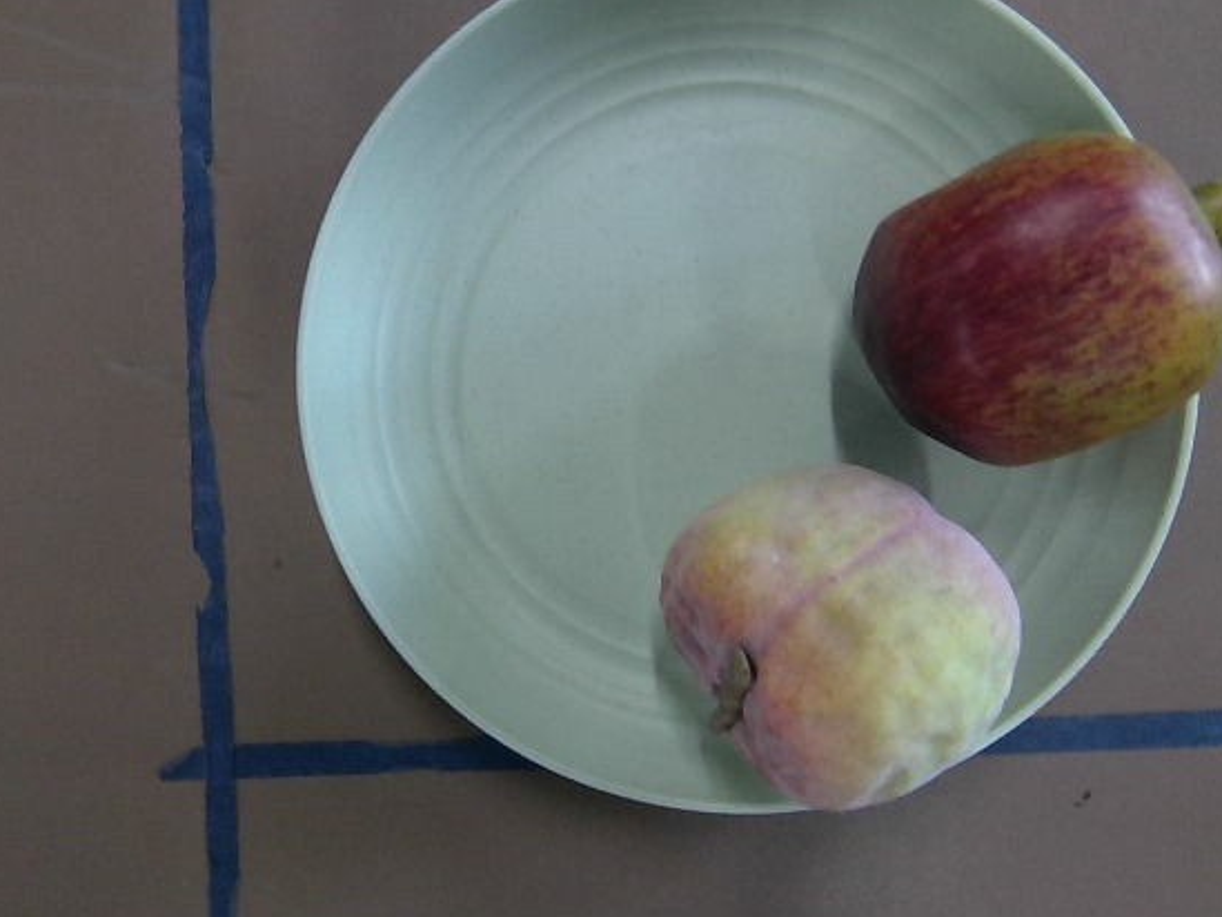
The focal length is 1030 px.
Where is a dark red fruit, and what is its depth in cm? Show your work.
Location: (1047, 303)
Endpoints: (996, 156), (1134, 431)
Size in pixels = √((1134 − 996)² + (431 − 156)²) = 308 px
True size ≈ 6.8 cm
Depth = focal length × true size ÷ size in pixels = 1030 × 6.8 ÷ 308 = 22.7 cm
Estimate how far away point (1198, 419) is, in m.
0.285
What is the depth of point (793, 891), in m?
0.291
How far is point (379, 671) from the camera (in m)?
0.302
